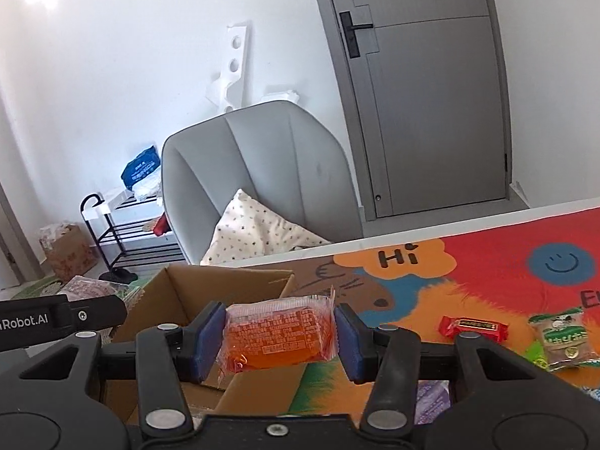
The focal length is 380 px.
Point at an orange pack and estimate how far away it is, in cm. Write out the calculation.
Location: (279, 334)
Endpoints: (272, 300), (281, 367)
Size in pixels = sqrt((281 - 272)^2 + (367 - 300)^2) = 68 px
True size: about 2.4 cm
Depth = focal length * true size / size in pixels = 380 * 2.4 / 68 = 13.4 cm
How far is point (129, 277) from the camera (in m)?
2.030
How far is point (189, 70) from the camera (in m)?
1.761
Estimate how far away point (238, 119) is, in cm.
93.1
